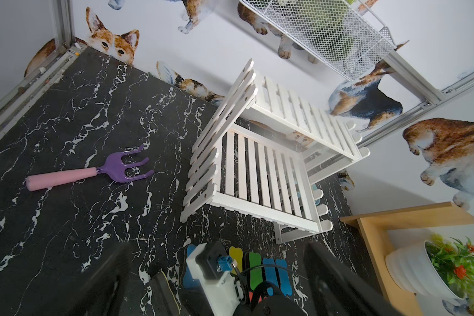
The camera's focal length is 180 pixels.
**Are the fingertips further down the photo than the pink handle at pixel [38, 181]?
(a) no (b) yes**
b

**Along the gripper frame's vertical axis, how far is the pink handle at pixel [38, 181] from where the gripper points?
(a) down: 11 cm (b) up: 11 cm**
a

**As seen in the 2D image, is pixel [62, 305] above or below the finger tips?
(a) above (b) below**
b

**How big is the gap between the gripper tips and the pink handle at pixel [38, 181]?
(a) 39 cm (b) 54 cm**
a

